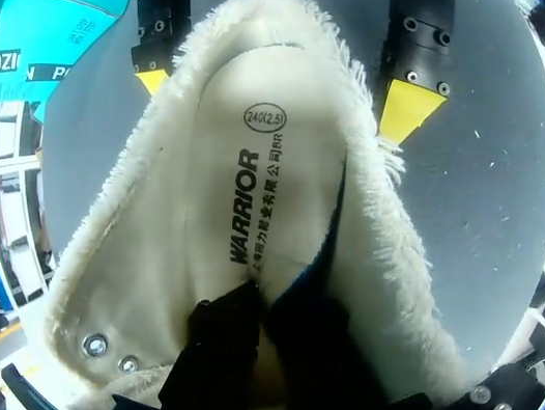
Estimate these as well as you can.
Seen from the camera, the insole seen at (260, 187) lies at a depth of 84 mm.
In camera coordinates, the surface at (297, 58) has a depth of 75 mm.
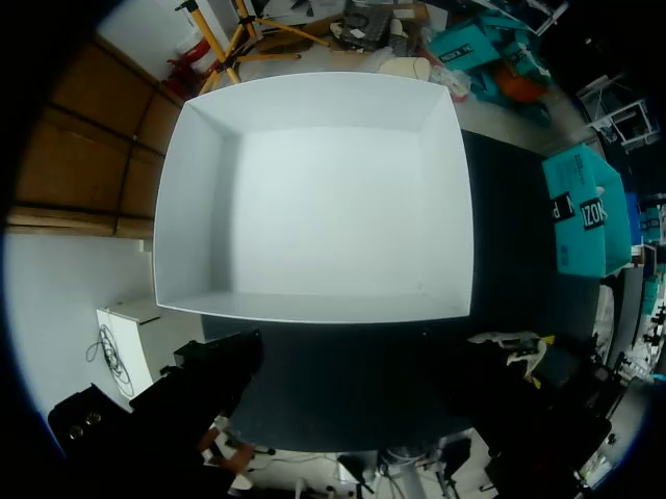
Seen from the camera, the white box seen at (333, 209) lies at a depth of 342 mm.
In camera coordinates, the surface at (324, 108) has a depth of 282 mm.
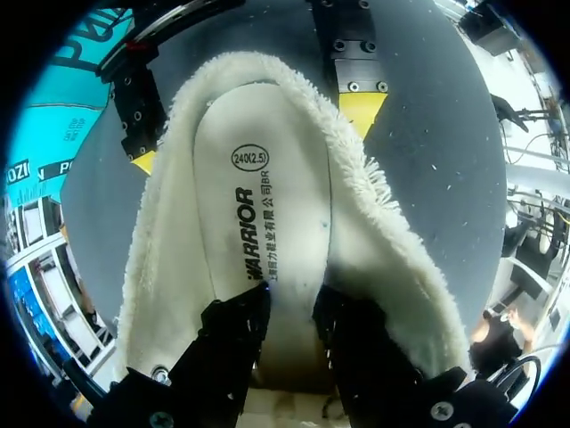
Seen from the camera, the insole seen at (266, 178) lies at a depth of 82 mm.
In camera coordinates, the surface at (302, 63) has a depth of 82 mm.
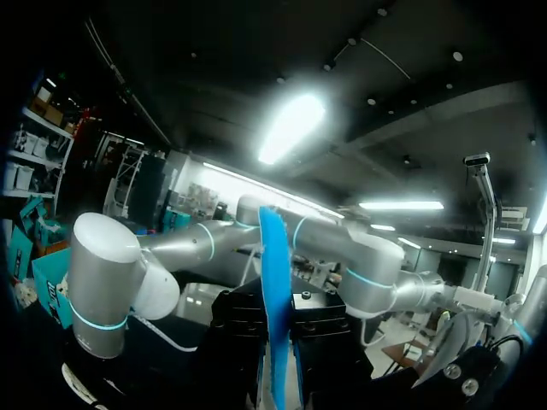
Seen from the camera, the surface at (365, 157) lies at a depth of 3073 mm.
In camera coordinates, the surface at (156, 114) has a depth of 3506 mm.
